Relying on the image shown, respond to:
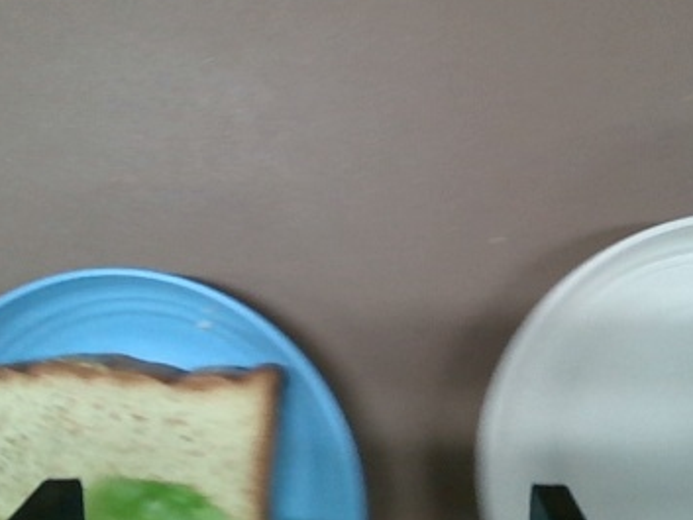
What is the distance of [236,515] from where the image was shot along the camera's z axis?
1.023 ft

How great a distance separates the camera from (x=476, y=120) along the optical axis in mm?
317

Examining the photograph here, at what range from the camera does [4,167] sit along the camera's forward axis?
0.337m

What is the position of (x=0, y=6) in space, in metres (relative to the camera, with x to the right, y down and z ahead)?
(-0.153, -0.112, 0.333)

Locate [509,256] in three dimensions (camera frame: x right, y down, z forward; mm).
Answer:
(69, -2, 318)

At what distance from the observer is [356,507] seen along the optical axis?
0.306m

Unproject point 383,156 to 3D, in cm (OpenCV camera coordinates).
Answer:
(1.6, -4.4, 32.1)

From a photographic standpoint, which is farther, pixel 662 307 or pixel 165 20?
pixel 165 20

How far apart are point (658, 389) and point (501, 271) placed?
0.080 meters

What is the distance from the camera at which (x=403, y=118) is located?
12.59 inches

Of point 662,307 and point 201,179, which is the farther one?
point 201,179

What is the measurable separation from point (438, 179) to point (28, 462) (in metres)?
0.206

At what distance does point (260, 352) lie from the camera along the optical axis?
31.5 centimetres

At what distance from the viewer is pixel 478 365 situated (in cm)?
32.2

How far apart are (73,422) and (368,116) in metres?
0.176

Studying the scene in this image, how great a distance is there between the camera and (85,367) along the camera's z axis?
31.5 cm

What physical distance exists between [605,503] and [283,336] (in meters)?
0.150

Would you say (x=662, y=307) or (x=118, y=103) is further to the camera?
(x=118, y=103)

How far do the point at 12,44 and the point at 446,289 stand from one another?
219 millimetres

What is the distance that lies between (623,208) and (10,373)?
0.863 ft

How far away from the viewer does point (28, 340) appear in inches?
12.72
